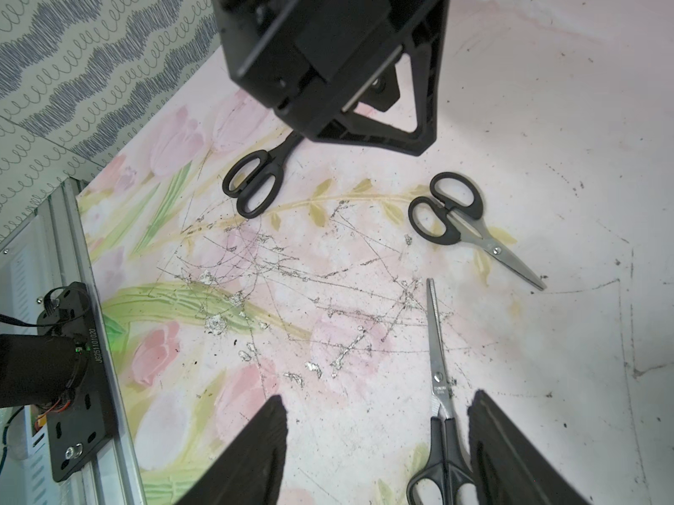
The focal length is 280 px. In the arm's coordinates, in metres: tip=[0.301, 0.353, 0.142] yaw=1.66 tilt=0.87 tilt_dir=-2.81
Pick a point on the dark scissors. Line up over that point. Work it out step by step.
Dark scissors: at (447, 470)
Spot straight below the gripper: (422, 386)
Offset right in the picture ~ 0.014 m
Offset up in the picture ~ -0.046 m
Picture right, in the arm's axes = (cos(yaw), sin(yaw)) = (cos(1.66), sin(1.66)) = (-0.089, 0.996)
Picture up, in the arm's axes = (-sin(yaw), cos(yaw)) = (-0.996, -0.089)
Move = offset right * picture right + offset up * picture up = 0.014 * (-0.089, 0.996) + (-0.046) * (-0.996, -0.089) = (0.045, 0.018) m
Goal = tip + move = (0.301, 0.353) + (0.045, 0.018) = (0.346, 0.371) m
Distance to move = sqrt(0.045**2 + 0.018**2) = 0.048 m
Lined up already (within 0.02 m)? 0.048 >= 0.02, so no
